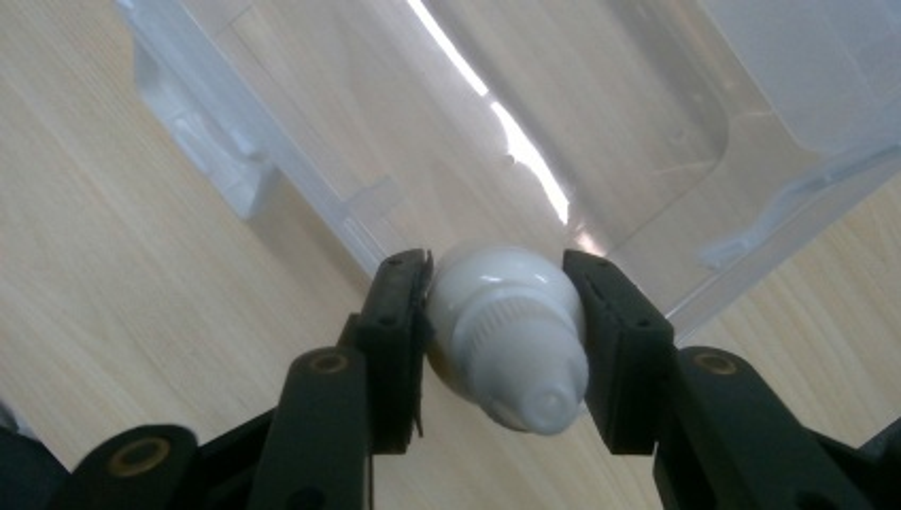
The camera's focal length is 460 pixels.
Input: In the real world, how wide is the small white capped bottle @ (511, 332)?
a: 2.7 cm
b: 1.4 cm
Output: a
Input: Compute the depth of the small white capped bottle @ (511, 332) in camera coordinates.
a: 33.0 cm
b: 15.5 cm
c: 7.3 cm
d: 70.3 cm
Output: c
